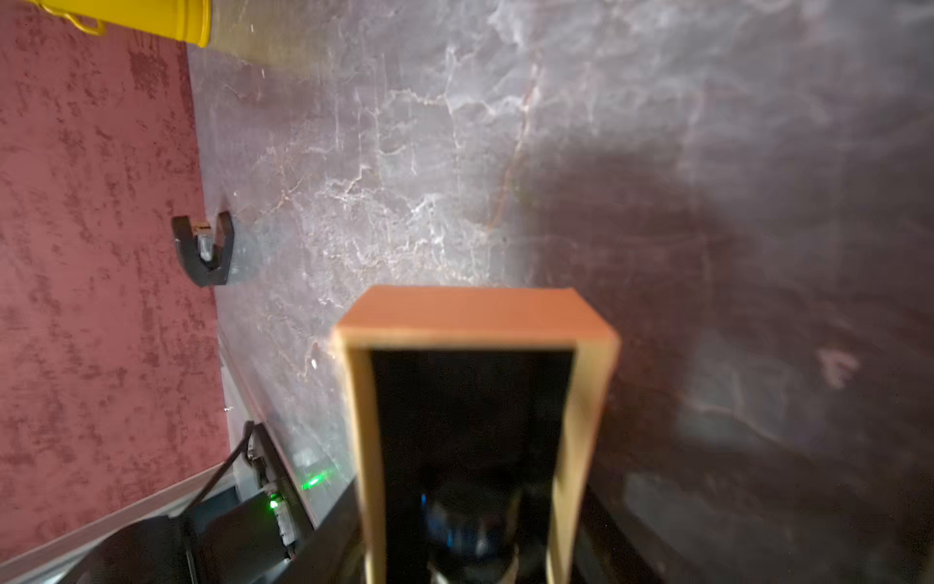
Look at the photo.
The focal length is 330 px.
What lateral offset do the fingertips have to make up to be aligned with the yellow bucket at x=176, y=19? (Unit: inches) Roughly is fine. Left: 9in.
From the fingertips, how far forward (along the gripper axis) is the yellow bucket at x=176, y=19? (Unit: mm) 262mm.
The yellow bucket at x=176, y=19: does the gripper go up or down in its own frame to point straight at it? Up.
